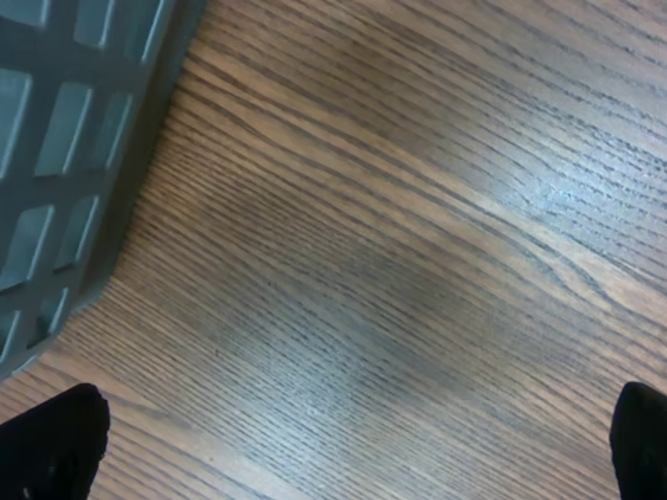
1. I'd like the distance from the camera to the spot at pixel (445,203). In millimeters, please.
~180 millimeters
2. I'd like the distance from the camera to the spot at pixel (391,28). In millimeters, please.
~173 millimeters
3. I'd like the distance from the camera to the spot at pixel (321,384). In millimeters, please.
~204 millimeters
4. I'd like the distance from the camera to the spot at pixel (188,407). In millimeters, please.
~221 millimeters
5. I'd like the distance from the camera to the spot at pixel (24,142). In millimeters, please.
~114 millimeters
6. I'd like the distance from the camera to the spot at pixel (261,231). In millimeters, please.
~197 millimeters
